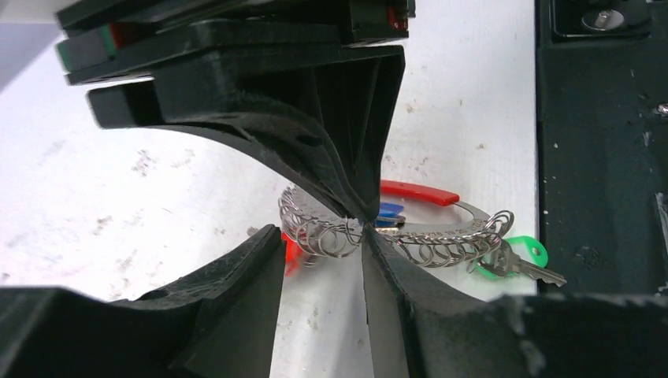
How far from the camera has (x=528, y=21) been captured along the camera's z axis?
1.065 feet

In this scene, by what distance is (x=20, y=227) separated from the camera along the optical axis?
1.096ft

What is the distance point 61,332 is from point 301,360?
195mm

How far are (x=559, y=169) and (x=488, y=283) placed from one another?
0.330 feet

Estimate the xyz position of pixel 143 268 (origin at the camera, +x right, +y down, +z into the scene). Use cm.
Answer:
(-15.2, 6.0, 27.3)

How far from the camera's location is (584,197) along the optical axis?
0.222 meters

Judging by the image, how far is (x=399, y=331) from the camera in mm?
63

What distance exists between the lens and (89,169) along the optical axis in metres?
0.357

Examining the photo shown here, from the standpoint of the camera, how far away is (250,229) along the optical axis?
269 millimetres

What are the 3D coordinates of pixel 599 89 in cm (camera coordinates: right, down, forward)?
(21.0, -8.1, 26.4)

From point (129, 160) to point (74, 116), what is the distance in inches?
5.85

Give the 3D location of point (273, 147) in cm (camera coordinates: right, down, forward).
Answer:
(-1.9, -1.5, 11.3)

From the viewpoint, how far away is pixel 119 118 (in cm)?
8.5

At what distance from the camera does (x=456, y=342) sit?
43 mm

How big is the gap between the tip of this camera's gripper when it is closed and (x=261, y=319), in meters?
0.050

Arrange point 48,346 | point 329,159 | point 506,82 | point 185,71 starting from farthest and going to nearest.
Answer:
point 506,82
point 329,159
point 185,71
point 48,346

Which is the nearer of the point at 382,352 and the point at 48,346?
the point at 48,346

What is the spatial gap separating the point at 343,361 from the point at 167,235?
0.590ft

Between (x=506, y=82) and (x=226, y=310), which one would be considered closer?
(x=226, y=310)

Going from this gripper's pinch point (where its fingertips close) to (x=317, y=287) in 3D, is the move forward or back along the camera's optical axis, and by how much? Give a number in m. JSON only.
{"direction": "forward", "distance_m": 0.082}

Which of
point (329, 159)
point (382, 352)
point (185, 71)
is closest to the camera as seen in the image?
point (185, 71)

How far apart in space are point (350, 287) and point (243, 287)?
147mm

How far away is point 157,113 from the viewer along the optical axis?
8.8 centimetres

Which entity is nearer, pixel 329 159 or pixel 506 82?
pixel 329 159

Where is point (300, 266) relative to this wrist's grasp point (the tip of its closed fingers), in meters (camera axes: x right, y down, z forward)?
(-0.017, 0.035, 0.092)

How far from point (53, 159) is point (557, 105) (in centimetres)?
50.9

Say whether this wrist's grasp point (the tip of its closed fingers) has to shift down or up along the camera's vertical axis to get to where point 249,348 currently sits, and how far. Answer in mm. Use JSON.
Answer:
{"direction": "down", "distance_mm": 26}
